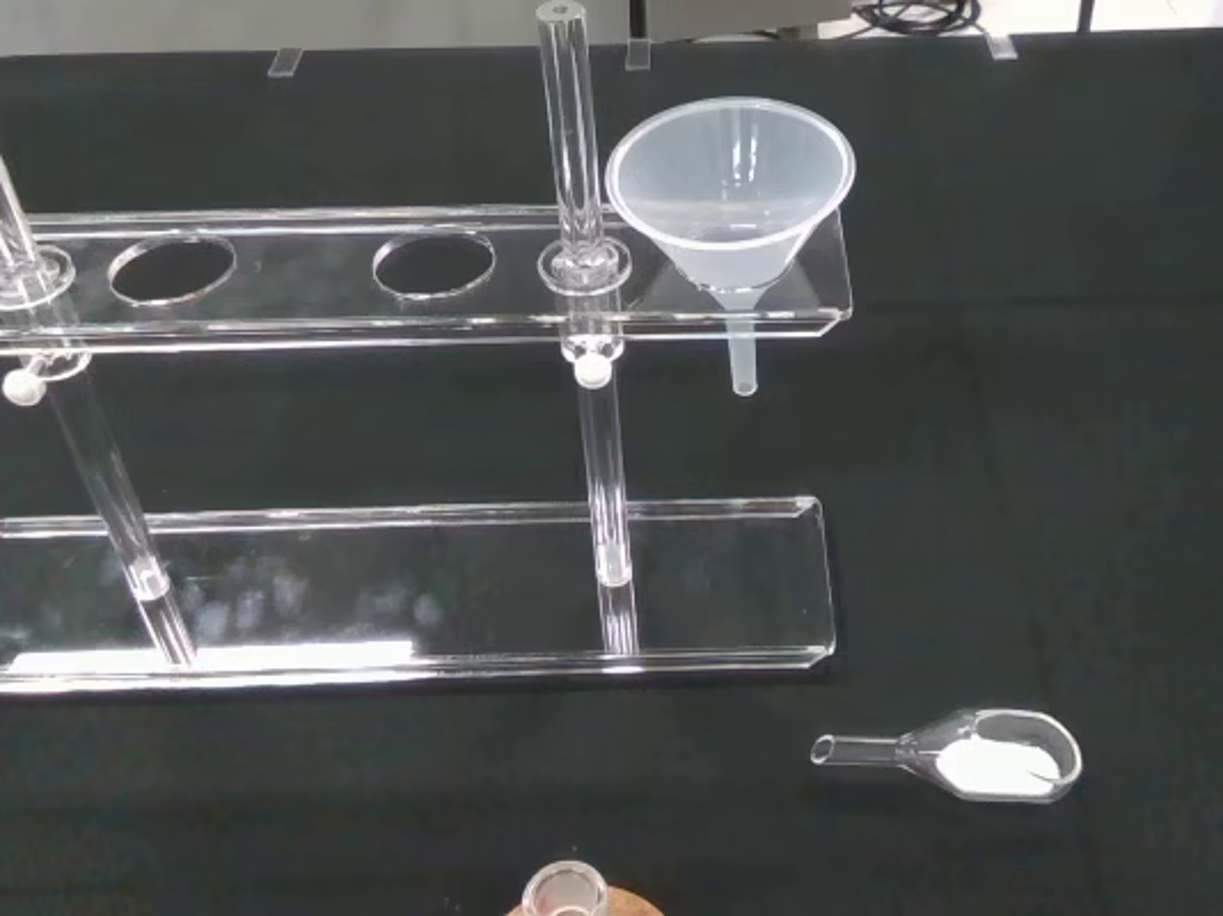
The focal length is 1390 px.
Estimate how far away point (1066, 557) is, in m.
0.658
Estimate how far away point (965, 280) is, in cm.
82.3
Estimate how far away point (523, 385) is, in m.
0.751
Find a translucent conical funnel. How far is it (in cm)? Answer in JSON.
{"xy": [731, 195], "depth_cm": 53.4}
